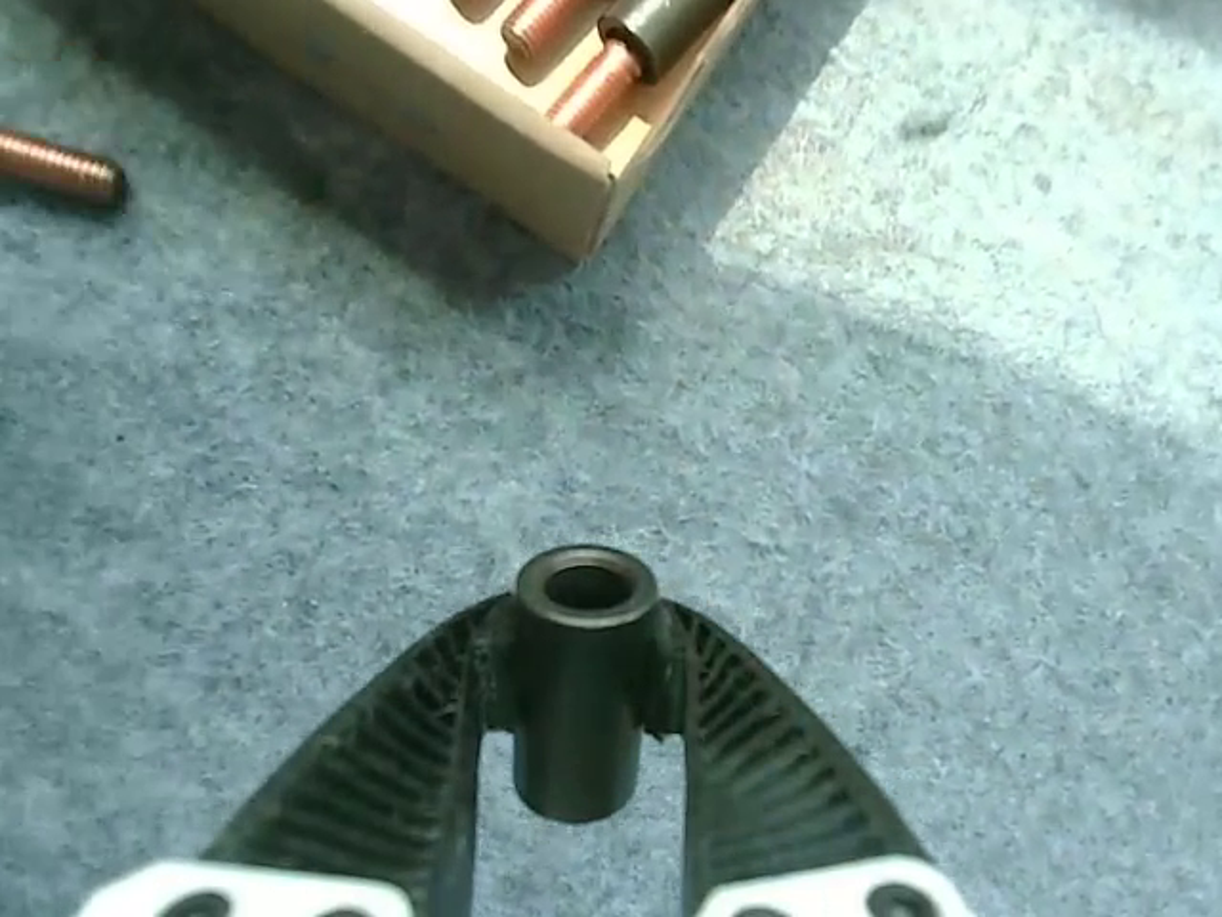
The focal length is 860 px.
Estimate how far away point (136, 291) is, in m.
0.180
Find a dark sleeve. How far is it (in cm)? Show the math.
Pixel: (577, 690)
Edges: (489, 683), (680, 683)
Size in the image = 680 − 489 = 191 px
True size ≈ 2.4 cm
Distance = focal length × true size ÷ size in the image = 860 × 2.4 ÷ 191 = 10.8 cm
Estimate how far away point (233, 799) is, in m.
0.181
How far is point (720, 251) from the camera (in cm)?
19.8
